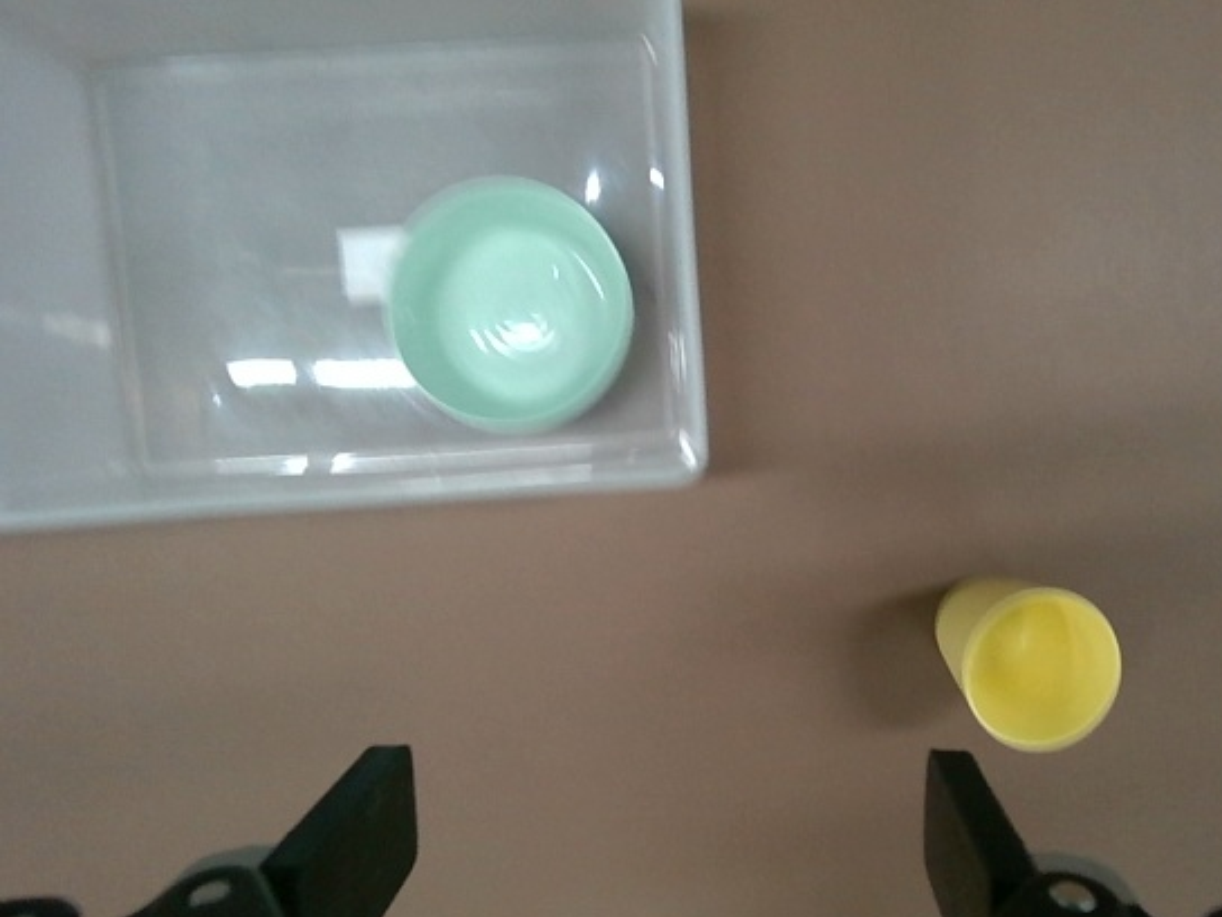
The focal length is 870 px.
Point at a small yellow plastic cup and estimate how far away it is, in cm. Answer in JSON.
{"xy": [1034, 653], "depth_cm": 46.5}
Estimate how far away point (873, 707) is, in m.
0.496
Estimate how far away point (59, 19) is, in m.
0.403
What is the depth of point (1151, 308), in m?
0.482
